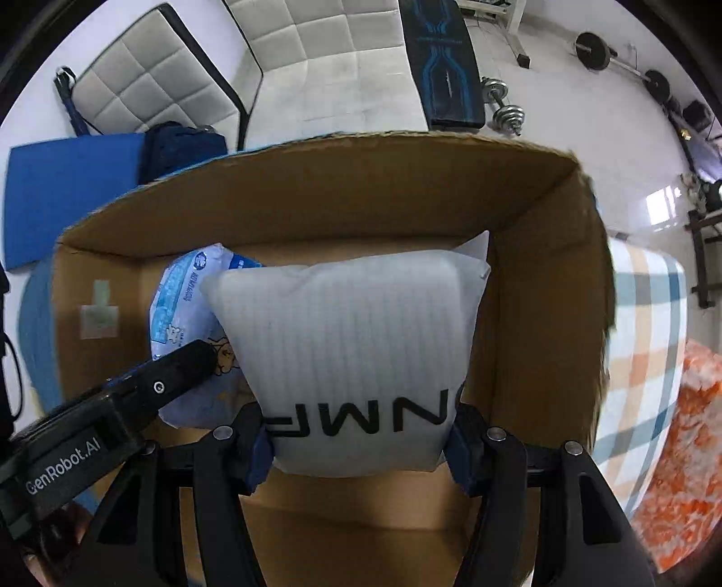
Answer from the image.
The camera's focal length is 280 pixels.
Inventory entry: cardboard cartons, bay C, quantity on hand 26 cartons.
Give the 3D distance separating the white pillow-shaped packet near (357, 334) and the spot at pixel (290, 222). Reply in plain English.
It's about 10.8 cm.
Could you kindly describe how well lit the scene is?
Fairly bright indoor lighting
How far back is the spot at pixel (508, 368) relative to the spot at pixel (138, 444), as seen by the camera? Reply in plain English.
The spot at pixel (508, 368) sits 9.2 cm further back.
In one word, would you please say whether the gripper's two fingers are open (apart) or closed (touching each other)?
Open
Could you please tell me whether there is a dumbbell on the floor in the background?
Yes, there is.
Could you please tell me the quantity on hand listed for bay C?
26 cartons
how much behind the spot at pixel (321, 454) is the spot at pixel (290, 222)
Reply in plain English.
By about 6.9 cm.
